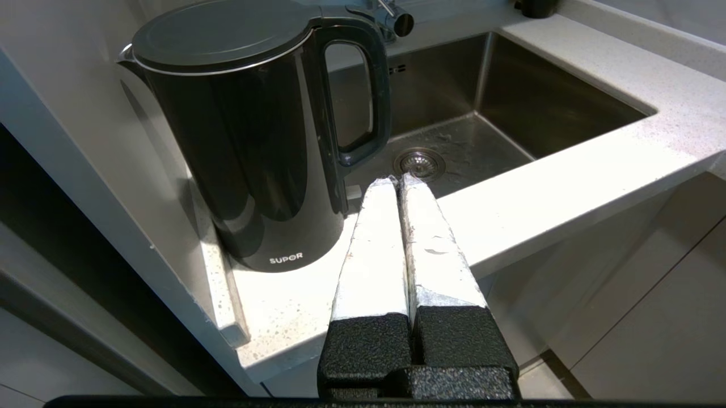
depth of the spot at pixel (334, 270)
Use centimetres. 38.9cm
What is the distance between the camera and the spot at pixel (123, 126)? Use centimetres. 24.0cm
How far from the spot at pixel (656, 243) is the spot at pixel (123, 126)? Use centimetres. 81.3cm
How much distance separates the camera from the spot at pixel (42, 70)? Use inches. 6.0in
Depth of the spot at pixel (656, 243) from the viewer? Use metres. 0.662m
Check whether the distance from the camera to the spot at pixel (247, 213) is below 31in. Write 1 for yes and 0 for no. 1
